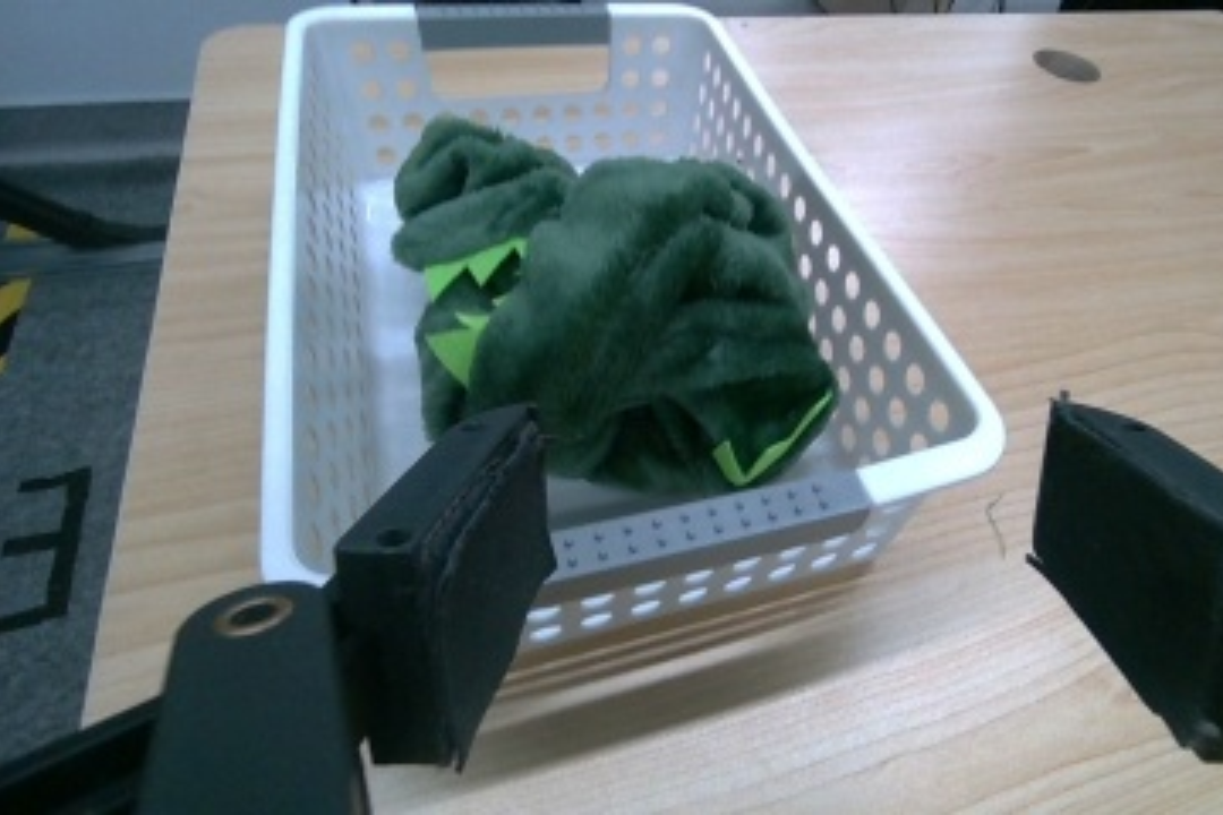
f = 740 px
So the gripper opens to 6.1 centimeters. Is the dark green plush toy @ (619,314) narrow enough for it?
No
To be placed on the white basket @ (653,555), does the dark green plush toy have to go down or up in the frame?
Down
